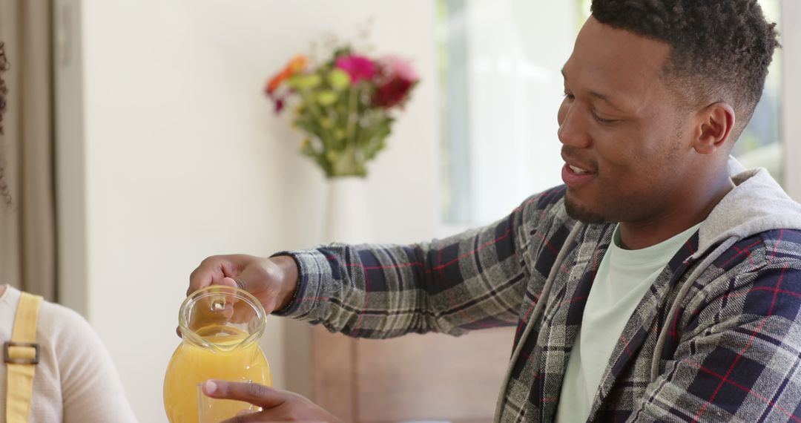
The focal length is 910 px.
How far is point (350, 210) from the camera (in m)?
2.807
